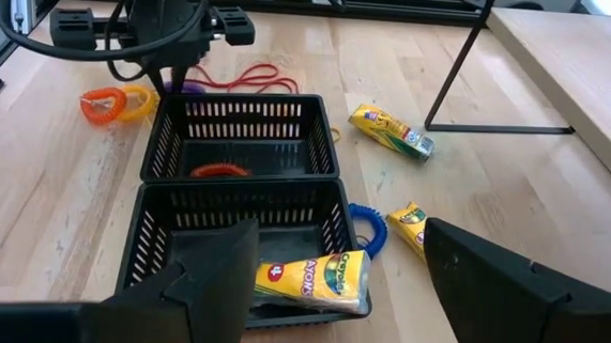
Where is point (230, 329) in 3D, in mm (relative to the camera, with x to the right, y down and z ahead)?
(-18, 37, 81)

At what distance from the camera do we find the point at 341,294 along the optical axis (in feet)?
0.680

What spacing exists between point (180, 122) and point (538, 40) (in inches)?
12.88

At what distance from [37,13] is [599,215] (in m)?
0.757

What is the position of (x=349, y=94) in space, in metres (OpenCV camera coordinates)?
(0.057, -0.100, 0.450)

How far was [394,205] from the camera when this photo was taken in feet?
1.109

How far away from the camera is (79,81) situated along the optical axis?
411 millimetres

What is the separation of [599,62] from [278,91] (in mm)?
314

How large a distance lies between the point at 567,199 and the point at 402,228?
0.692 feet

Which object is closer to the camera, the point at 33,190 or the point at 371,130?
the point at 33,190

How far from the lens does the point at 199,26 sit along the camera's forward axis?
0.289 meters

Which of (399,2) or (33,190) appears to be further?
(399,2)

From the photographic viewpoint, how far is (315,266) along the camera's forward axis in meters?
0.224

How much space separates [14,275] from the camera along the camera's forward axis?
25.8cm

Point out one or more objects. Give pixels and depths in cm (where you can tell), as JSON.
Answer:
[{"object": "yellow crayon pack", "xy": [316, 281], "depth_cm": 21.7}, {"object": "black baskets", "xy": [234, 171]}]

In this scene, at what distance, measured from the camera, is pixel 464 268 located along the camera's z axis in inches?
3.26

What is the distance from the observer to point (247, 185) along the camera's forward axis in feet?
0.893

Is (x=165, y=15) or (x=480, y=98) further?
(x=480, y=98)
